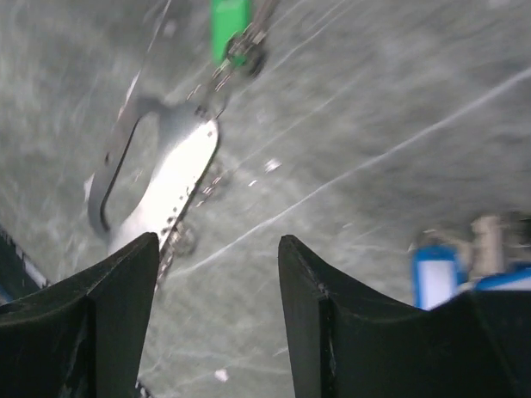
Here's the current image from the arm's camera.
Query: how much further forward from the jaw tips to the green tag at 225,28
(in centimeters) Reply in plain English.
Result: Along where the gripper points, the separation between its tips and the green tag at 225,28 is 13.5 centimeters.
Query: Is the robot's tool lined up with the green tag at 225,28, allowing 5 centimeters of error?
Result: Yes
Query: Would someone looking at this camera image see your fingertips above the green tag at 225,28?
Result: No.
